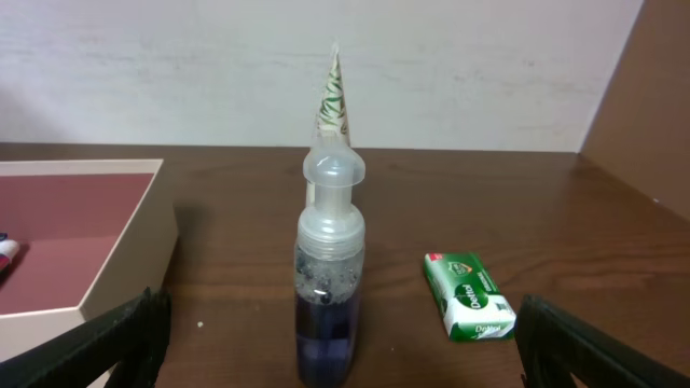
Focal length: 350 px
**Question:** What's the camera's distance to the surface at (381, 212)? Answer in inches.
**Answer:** The surface at (381, 212) sits about 17.7 in away.

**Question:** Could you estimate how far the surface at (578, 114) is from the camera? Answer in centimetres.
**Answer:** Close to 63.8 cm.

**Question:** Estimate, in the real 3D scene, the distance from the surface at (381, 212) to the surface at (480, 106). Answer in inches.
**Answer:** It comes to 12.0 in.

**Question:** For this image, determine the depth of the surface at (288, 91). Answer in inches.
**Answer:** Estimated at 22.1 in.

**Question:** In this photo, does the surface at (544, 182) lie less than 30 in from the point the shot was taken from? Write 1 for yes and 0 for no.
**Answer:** 1

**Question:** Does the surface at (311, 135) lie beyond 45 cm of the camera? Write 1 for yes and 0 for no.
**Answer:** 1

